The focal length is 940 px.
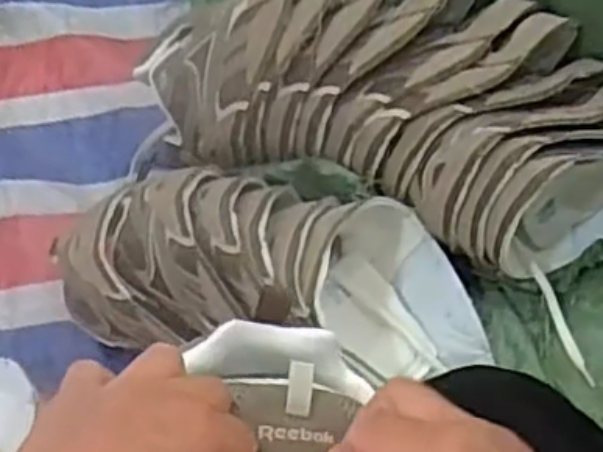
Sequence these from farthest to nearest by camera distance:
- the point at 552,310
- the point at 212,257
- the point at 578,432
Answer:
the point at 552,310 → the point at 212,257 → the point at 578,432

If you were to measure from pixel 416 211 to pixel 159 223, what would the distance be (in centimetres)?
23.0

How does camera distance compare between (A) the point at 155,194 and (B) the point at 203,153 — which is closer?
(A) the point at 155,194

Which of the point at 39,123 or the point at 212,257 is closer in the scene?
the point at 212,257

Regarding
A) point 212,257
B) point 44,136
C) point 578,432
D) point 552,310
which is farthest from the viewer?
point 44,136

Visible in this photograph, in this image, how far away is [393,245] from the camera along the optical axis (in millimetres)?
868

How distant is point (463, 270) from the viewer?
86.5 centimetres

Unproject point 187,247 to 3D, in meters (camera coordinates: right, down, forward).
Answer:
(-0.093, 0.018, 0.776)

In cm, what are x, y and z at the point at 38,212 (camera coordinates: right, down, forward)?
(-26.7, -1.2, 97.0)

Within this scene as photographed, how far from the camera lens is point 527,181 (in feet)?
2.563

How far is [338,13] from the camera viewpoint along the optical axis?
853mm

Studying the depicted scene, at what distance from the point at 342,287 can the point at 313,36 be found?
0.223m

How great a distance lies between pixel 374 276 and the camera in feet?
2.834

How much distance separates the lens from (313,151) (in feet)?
2.846

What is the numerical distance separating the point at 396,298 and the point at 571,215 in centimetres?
19.2

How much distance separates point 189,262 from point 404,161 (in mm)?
211

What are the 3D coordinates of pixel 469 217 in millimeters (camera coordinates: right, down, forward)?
(147, -7, 815)

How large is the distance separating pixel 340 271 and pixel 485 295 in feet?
0.477

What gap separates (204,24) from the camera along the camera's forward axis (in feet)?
2.832

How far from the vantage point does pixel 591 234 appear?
897 millimetres

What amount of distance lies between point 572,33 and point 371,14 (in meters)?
0.184

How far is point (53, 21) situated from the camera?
1064 millimetres
